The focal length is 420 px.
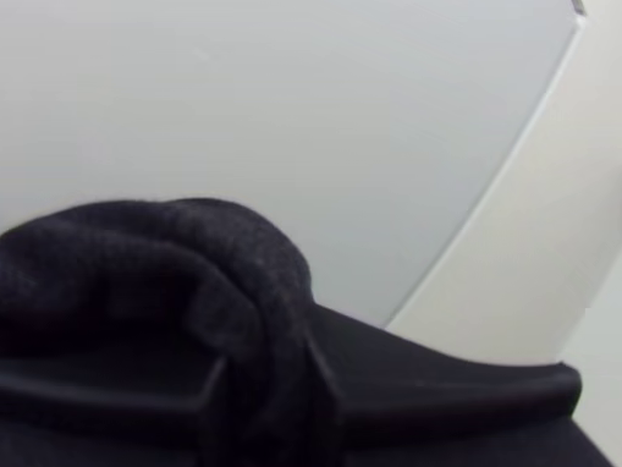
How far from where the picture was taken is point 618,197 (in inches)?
41.95

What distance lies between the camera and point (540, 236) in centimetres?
84.5

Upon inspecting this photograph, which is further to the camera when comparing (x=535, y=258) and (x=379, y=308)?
(x=535, y=258)

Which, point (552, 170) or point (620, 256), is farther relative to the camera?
point (620, 256)

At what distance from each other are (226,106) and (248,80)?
0.038 metres

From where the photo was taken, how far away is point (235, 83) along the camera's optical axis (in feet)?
1.367

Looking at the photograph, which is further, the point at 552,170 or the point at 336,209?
the point at 552,170

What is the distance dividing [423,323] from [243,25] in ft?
1.872

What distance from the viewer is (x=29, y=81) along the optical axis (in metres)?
0.312

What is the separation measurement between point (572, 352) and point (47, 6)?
1.610m

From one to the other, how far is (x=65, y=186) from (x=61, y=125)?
6.3 cm

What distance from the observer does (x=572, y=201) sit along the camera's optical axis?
879 millimetres

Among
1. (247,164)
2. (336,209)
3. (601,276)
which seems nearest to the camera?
(247,164)

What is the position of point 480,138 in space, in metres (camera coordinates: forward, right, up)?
(0.635, 0.280, 0.149)

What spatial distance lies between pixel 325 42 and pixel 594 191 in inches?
35.52

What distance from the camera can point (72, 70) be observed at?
33.0 cm

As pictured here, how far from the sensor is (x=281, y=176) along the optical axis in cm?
48.6

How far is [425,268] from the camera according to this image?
67.8 centimetres

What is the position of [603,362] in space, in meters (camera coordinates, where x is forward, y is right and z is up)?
(1.117, 0.989, -0.453)

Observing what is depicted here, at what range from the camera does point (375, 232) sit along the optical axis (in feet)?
1.942

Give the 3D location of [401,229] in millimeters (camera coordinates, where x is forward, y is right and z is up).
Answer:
(614, 134, 5)

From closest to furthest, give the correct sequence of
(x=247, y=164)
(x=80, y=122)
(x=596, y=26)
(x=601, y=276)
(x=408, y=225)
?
(x=80, y=122)
(x=247, y=164)
(x=408, y=225)
(x=596, y=26)
(x=601, y=276)

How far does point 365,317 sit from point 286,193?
10.33 inches
